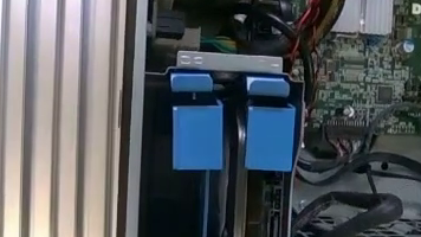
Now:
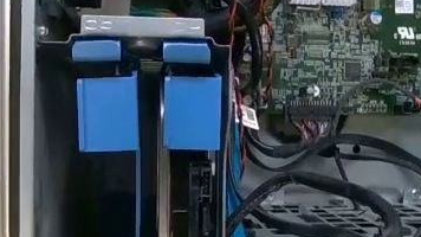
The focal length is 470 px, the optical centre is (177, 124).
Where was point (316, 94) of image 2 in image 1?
[351, 114]
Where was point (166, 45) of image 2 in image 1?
[250, 80]
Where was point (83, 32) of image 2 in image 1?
[179, 66]
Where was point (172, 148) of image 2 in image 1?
[250, 168]
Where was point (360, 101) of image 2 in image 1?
[390, 122]
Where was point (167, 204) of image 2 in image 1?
[243, 217]
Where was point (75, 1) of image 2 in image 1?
[164, 35]
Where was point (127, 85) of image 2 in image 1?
[214, 113]
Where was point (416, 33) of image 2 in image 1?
out of view
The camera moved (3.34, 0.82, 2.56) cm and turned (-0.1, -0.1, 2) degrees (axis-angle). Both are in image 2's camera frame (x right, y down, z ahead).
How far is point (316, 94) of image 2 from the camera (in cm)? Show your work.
In image 1: (351, 114)
Lens distortion: small
With the camera's turn undone = (351, 114) rotated by (0.1, 0.1, -2) degrees = (351, 107)
Shift in x = 351 - 316 = 35 px
Pixels from centre = 351 - 177 = 174 px
Depth = (focal length × move right - pixels from centre × move ahead) / shift = (470 × 3.34 - 174 × 2.56) / 35 = (1569.8 - 445.44) / 35 = 1124.36 / 35 = 32.1 cm
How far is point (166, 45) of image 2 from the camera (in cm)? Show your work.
In image 1: (250, 80)
Lens distortion: small
With the camera's turn undone = (250, 80) rotated by (0.1, 0.1, -2) degrees = (249, 77)
Shift in x = 249 - 166 = 83 px
Pixels from centre = 249 - 177 = 72 px
Depth = (focal length × move right - pixels from centre × move ahead) / shift = (470 × 3.34 - 72 × 2.56) / 83 = (1569.8 - 184.32) / 83 = 1385.48 / 83 = 16.7 cm
